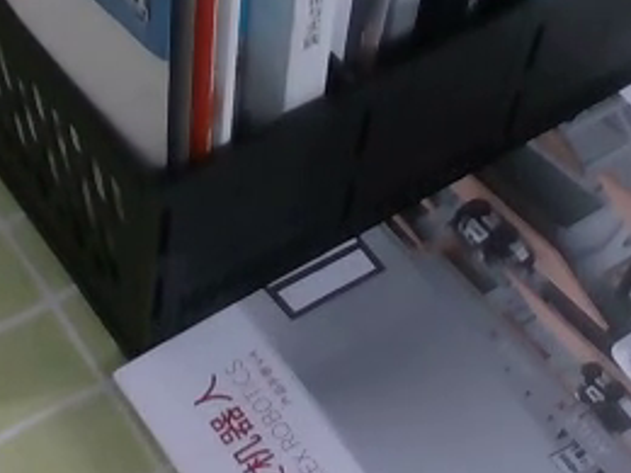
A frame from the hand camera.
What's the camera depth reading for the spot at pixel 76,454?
The scene depth at the spot at pixel 76,454 is 20.4 inches.
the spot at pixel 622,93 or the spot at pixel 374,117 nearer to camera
Between the spot at pixel 622,93 and the spot at pixel 374,117, the one closer to the camera is the spot at pixel 374,117.
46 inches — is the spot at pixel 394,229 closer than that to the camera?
yes
